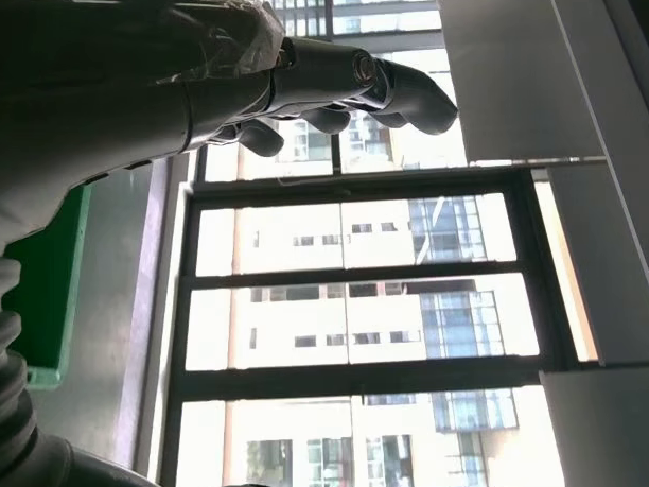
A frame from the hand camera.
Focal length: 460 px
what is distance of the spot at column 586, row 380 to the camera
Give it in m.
The spot at column 586, row 380 sits 2.402 m from the camera.
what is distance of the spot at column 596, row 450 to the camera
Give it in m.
The spot at column 596, row 450 sits 2.242 m from the camera.
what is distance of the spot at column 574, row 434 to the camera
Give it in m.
The spot at column 574, row 434 sits 2.292 m from the camera.
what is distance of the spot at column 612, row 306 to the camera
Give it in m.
The spot at column 612, row 306 sits 2.539 m from the camera.
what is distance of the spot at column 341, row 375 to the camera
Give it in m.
The spot at column 341, row 375 sits 2.587 m from the camera.
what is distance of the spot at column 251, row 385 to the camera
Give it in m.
The spot at column 251, row 385 sits 2.594 m from the camera.
